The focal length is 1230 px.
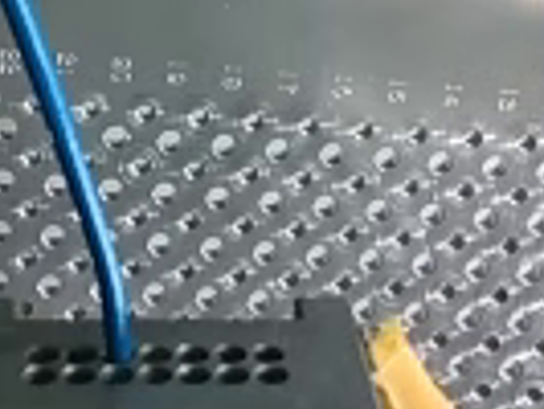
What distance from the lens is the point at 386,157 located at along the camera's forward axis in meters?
0.460

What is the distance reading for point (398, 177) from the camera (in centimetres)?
46.0

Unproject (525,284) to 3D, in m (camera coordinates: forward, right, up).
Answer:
(0.480, 0.095, -0.030)

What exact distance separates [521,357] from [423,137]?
9.8 cm

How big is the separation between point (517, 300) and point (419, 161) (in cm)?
6.9

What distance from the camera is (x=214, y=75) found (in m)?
0.440

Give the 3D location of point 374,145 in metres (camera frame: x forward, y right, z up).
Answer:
(0.455, 0.037, 0.022)

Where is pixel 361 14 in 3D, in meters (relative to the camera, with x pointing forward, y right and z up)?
(0.439, 0.031, 0.067)

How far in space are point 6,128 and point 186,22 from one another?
0.076 m

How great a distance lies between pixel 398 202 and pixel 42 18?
147 millimetres

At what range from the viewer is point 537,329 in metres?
0.486

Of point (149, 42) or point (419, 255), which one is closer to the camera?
point (149, 42)

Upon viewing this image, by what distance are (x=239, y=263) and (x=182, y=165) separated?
4.4 cm

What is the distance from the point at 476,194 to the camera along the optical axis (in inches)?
18.34

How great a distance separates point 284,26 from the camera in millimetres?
438

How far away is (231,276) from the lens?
46.5 centimetres

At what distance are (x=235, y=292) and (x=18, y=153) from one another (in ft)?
0.320

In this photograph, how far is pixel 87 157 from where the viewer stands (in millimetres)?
444

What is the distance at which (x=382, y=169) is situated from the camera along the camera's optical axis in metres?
0.459
